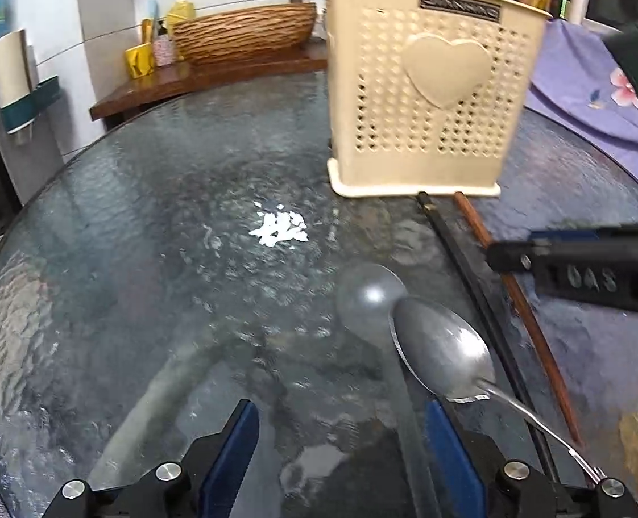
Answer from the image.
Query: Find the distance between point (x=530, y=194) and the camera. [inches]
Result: 10.3 inches
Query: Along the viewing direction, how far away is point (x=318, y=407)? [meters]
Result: 0.136 meters
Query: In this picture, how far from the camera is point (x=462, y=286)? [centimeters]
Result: 18.3 centimeters
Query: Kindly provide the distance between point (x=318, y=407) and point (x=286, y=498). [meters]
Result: 0.041 meters
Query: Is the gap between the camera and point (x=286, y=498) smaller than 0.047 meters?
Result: No
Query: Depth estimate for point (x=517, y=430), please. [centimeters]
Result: 11.9 centimeters
